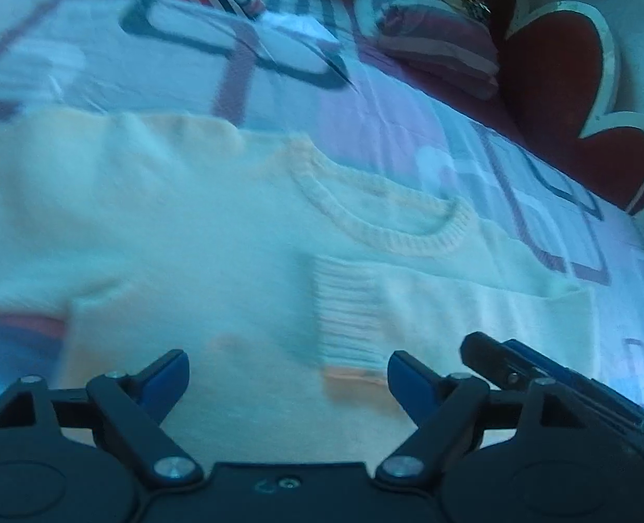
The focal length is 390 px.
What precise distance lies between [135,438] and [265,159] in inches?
8.93

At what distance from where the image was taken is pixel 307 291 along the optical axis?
0.222 meters

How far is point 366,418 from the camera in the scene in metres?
0.195

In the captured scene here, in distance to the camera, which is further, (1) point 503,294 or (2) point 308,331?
(1) point 503,294

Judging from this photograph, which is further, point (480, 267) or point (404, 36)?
point (404, 36)

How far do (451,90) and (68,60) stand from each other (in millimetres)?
1270

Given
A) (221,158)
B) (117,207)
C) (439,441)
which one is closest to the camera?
(439,441)

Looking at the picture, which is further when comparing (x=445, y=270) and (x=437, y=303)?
(x=445, y=270)

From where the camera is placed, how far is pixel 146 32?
11.67 inches

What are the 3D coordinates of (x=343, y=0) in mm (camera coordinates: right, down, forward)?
(116, -1112, 1385)

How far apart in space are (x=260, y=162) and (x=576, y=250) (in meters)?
0.436

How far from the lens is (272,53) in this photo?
1.173 ft

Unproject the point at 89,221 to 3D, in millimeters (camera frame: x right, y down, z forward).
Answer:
(-121, -21, 176)

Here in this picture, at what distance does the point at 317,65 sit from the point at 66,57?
0.253 metres

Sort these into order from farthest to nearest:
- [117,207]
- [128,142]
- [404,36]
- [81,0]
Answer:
[404,36] > [81,0] > [128,142] > [117,207]

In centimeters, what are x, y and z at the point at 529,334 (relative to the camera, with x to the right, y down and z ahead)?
(17.5, 6.1, 28.9)

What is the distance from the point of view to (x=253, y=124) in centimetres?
28.8

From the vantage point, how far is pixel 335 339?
0.212m

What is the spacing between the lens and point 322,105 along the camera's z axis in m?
0.341

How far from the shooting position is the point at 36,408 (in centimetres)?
6.7

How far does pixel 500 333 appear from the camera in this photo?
27.3 cm

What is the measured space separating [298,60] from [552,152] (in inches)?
45.62

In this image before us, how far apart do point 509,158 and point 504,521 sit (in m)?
0.536
